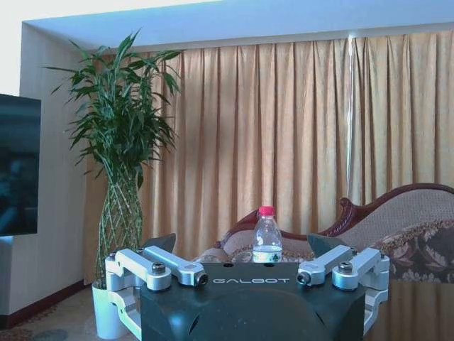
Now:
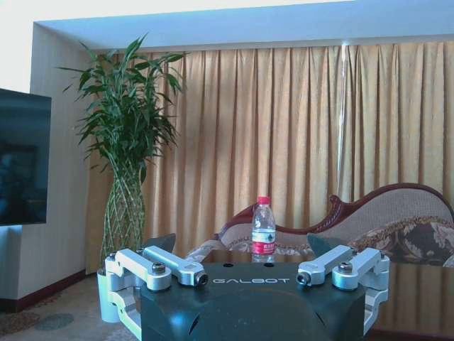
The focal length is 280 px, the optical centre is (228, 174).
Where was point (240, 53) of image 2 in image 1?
[240, 50]
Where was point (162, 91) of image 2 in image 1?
[160, 91]
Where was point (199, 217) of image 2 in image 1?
[201, 223]
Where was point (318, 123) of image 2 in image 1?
[325, 121]
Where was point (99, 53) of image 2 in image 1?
[91, 52]
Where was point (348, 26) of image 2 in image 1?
[356, 16]
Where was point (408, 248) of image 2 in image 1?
[430, 255]
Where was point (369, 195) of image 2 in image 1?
[383, 197]
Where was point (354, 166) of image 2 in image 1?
[364, 166]
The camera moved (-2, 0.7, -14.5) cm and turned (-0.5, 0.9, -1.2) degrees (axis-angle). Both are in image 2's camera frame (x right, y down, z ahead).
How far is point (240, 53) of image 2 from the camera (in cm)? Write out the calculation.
Match in image 1: (240, 50)
Lens distortion: small
Corrected for the turn = (240, 50) rotated by (0.5, -0.9, 1.2) degrees = (238, 47)
Shift in y = 47 − 53 = -6 px, too small to triangulate
Estimated depth ≈ 274.8 cm
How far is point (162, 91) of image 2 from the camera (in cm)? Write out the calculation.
Match in image 1: (160, 91)
Lens distortion: small
Corrected for the turn = (160, 91) rotated by (0.5, -0.9, 1.2) degrees = (157, 87)
Shift in x = 157 − 162 = -5 px, too small to triangulate
Estimated depth ≈ 283.5 cm
